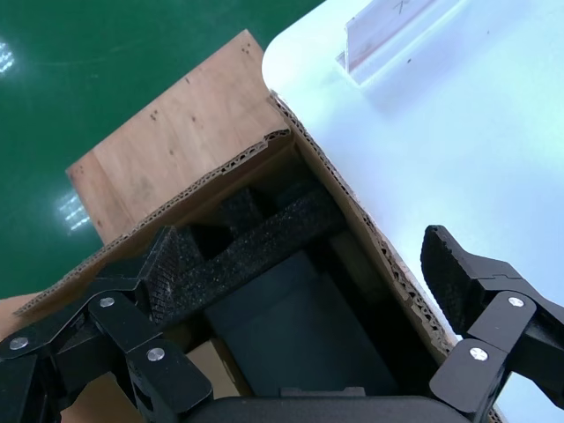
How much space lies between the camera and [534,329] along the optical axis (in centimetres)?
10.2

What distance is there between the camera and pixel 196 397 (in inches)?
2.93

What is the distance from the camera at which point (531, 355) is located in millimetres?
101

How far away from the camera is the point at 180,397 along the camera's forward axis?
7.4cm

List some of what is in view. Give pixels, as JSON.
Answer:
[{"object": "wooden board", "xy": [169, 150]}, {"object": "foam", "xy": [248, 246]}]

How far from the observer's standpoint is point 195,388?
77 mm

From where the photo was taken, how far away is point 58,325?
9.7 cm

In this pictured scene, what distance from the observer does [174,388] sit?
0.251ft
